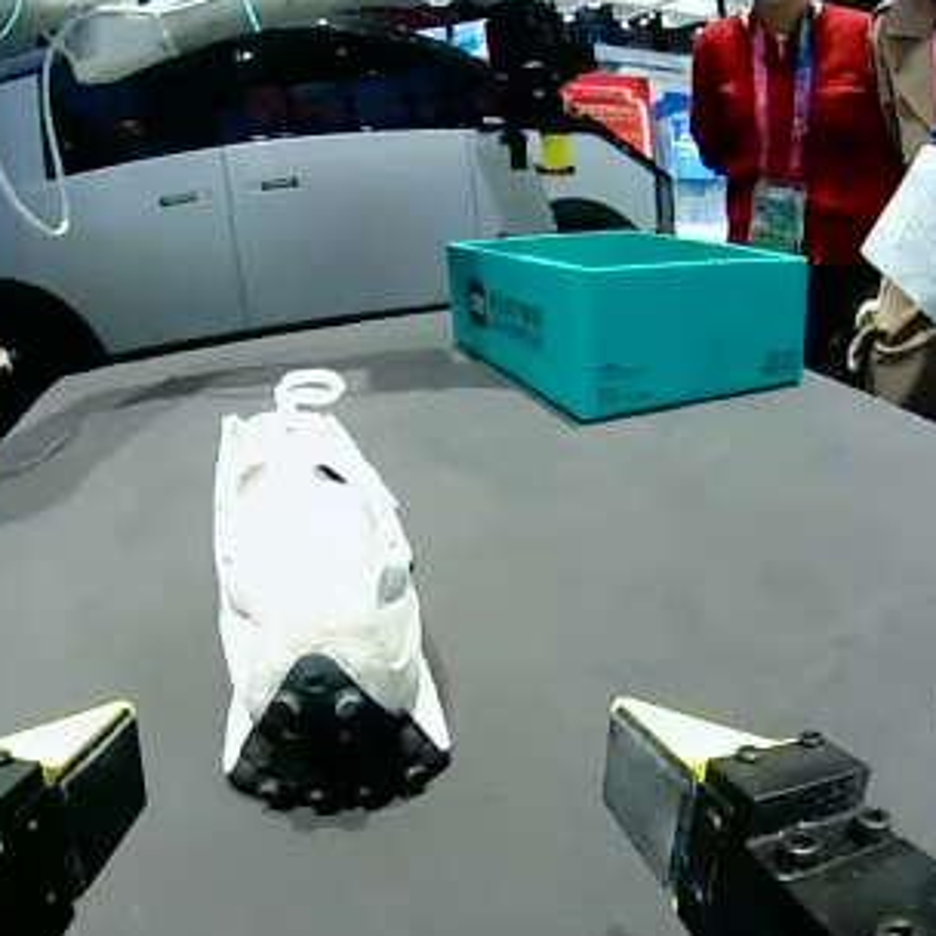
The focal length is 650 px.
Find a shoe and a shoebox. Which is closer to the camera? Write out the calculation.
Shoe: pixel (337, 725), depth: about 20.3 cm
Shoebox: pixel (611, 324), depth: about 53.5 cm
Compare the depths: 20.3 < 53.5
Answer: shoe
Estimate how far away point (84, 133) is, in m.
2.31
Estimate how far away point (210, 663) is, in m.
0.32
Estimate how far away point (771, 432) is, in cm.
50.6
